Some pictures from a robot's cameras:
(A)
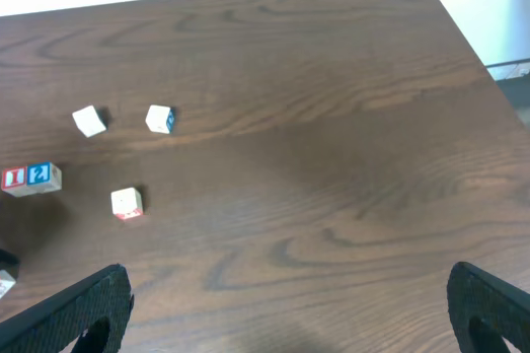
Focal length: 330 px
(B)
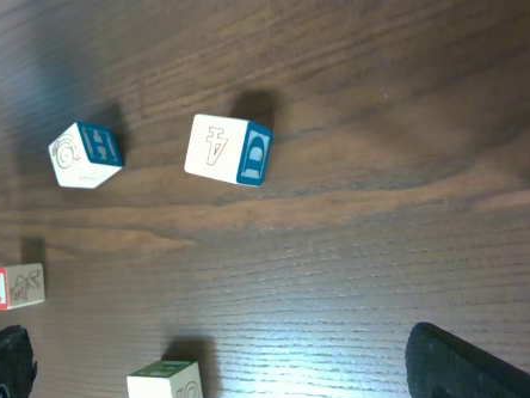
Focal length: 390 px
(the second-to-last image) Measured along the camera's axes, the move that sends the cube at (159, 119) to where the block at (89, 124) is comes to 10 centimetres left, 1 centimetre down and 1 centimetre back.
